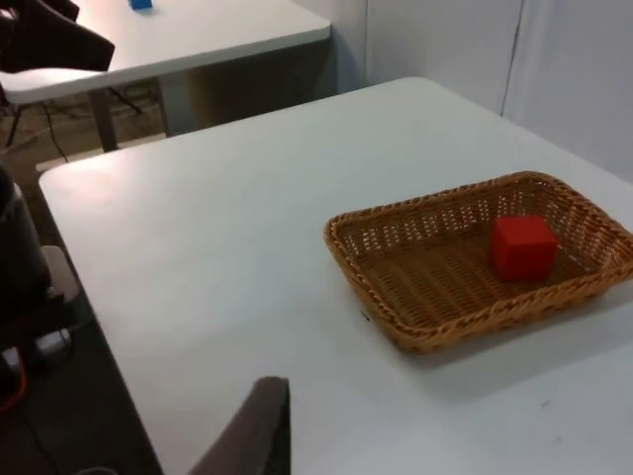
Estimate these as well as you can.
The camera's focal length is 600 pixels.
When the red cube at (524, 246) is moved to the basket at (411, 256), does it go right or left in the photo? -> Left
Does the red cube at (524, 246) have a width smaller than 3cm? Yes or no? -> No
